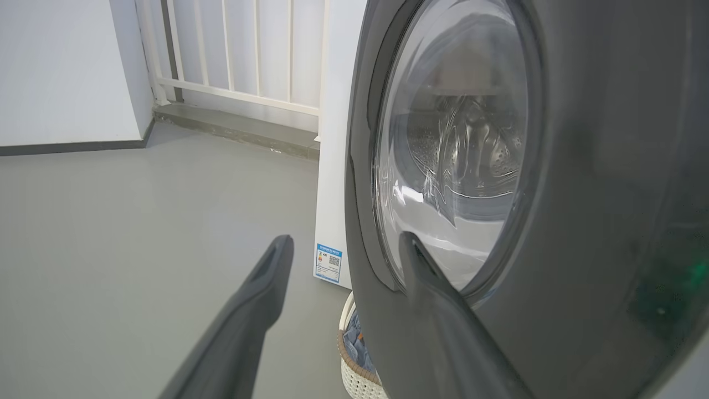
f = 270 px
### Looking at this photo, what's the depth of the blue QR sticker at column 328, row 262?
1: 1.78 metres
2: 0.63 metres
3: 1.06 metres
2: 0.63 metres

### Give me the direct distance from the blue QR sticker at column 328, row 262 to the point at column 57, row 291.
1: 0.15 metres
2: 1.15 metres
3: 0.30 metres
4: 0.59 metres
4: 0.59 metres

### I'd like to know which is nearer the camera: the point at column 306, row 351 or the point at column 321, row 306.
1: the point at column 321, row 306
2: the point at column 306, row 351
2: the point at column 306, row 351

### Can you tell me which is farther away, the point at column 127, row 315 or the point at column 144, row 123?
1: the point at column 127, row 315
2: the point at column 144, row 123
2: the point at column 144, row 123

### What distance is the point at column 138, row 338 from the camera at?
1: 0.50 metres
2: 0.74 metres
1: 0.50 metres

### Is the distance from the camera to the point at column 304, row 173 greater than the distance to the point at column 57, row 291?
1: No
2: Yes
2: Yes

